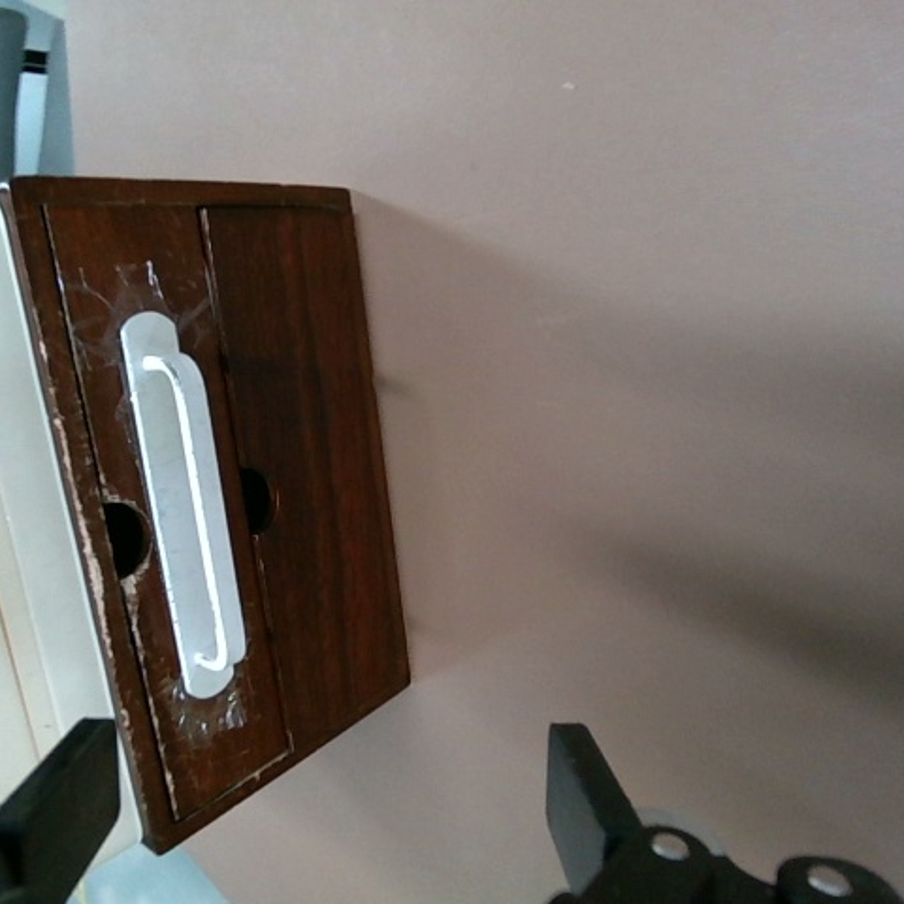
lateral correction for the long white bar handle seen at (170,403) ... Left.
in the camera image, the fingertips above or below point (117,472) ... Below.
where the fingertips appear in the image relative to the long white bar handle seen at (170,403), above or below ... Below.
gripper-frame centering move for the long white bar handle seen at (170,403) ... Left 0.09 m; up 0.05 m.
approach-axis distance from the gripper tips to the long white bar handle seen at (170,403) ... 0.22 m.
